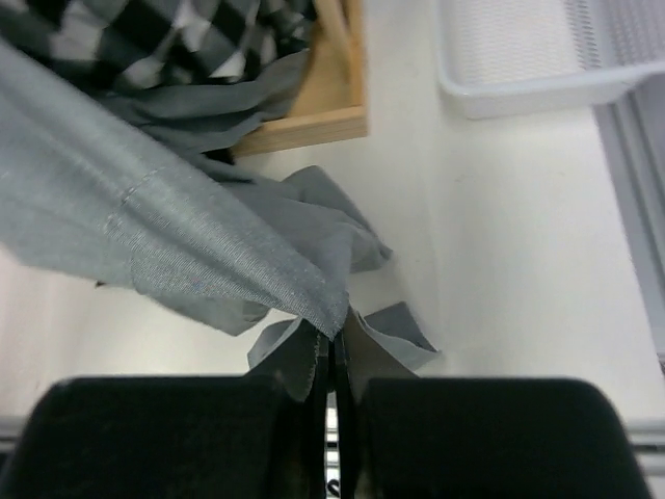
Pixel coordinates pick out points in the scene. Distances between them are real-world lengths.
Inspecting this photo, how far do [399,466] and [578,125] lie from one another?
60.8 centimetres

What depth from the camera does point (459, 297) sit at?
0.49 meters

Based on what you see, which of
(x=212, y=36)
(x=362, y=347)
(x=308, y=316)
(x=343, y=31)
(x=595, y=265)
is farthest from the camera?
(x=343, y=31)

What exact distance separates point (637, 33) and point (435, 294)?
0.40 m

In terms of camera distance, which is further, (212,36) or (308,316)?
(212,36)

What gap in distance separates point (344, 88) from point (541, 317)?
1.407 feet

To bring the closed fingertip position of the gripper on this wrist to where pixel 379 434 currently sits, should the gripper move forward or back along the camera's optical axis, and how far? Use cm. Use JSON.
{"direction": "back", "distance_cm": 11.5}

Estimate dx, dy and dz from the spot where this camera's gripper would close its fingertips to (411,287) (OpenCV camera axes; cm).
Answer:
(9.6, 2.3, 36.4)

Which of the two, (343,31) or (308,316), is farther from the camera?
(343,31)

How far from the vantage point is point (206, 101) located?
0.48 m

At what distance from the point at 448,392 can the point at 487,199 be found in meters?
0.53

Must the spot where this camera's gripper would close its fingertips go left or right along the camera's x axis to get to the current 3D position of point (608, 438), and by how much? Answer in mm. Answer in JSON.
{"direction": "right", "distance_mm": 23}

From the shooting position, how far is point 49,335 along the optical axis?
24.98 inches

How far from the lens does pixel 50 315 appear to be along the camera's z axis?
64.5 centimetres

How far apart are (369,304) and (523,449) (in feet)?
1.61

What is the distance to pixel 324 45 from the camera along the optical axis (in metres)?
0.66

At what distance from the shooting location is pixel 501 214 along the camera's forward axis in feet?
1.68

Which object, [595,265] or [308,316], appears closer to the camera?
[308,316]

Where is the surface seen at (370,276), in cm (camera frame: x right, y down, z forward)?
(4.4, 2.8, 53.0)

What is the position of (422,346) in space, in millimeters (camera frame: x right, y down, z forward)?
(101, 109, 479)

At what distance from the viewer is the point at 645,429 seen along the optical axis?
416 millimetres

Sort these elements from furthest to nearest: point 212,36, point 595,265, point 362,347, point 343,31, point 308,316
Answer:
point 343,31, point 595,265, point 212,36, point 308,316, point 362,347

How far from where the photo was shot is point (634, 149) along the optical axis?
1.647 ft

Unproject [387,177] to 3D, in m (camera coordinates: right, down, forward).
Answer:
(0.070, -0.107, 0.567)

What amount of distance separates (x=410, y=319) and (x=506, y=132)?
283 mm

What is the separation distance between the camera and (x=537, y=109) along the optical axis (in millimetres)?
519

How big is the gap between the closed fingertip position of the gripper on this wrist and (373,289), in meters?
0.38
